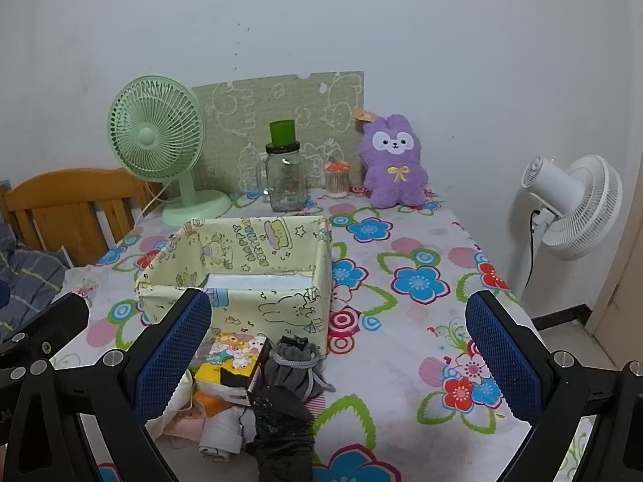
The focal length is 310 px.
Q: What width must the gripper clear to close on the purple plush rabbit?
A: Approx. 11.8 cm.
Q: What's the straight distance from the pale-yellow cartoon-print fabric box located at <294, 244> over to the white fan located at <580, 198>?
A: Approx. 68.0 cm.
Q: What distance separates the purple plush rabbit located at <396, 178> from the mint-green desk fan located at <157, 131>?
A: Approx. 47.7 cm.
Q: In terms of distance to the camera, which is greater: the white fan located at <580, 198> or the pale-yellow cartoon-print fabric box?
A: The white fan.
